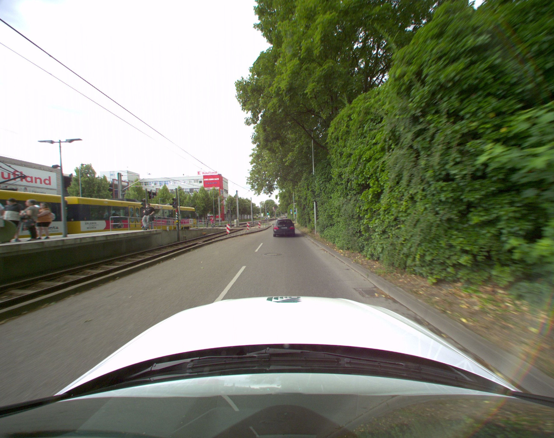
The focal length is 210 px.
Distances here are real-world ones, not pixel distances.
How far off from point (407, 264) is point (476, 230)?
1491mm

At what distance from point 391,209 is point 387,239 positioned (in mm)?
685

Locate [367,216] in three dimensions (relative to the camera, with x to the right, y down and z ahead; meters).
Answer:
(2.47, -0.04, 5.90)

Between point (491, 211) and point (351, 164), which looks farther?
point (351, 164)

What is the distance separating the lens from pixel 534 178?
7.20ft

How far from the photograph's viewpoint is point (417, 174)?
364cm

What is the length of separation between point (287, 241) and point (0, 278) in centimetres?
1132

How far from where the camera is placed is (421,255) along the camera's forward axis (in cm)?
404

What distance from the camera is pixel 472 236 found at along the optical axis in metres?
3.36

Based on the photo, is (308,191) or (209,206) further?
(209,206)

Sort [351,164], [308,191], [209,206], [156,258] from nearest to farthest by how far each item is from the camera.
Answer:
[351,164]
[156,258]
[308,191]
[209,206]

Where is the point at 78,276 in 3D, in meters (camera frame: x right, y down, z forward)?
(-6.34, 1.82, 6.48)

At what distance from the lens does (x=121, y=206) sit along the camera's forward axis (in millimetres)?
18264

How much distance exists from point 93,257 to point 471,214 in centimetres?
1277

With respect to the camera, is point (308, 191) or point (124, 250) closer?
point (124, 250)

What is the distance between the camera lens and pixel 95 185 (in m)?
33.4

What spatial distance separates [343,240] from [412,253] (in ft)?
14.6

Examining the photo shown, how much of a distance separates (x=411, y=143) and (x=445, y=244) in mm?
1843

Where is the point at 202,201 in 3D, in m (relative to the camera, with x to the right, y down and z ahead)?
(-25.91, -5.45, 68.54)

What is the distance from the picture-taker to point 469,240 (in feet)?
11.0

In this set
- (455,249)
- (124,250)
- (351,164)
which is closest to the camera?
(455,249)

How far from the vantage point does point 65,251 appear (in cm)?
795

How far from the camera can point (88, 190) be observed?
109 feet
